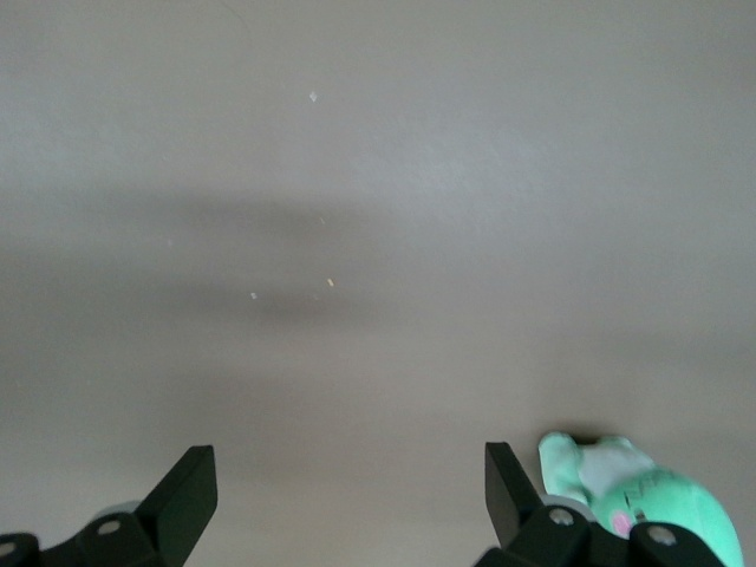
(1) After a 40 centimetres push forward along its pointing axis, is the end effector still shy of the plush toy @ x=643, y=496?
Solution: nope
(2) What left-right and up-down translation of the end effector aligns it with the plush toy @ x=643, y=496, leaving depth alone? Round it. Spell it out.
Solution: right by twenty-two centimetres, down by thirteen centimetres
